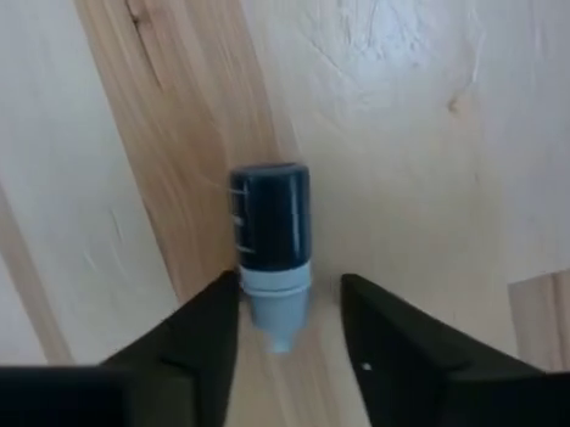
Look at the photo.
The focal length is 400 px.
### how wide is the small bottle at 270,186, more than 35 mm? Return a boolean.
False

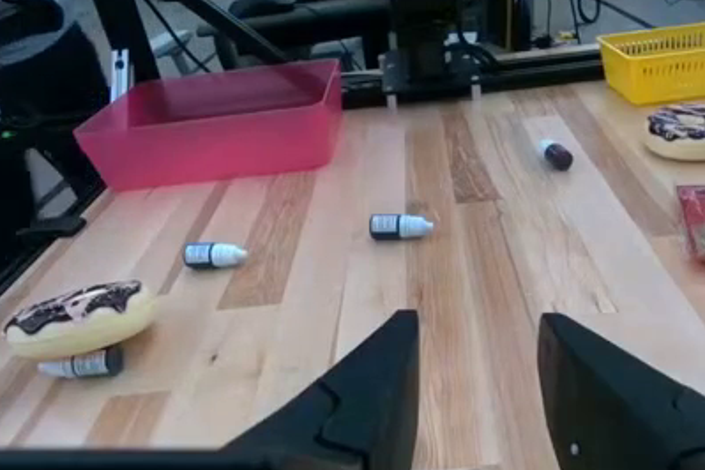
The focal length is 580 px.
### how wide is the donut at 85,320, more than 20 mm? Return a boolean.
True

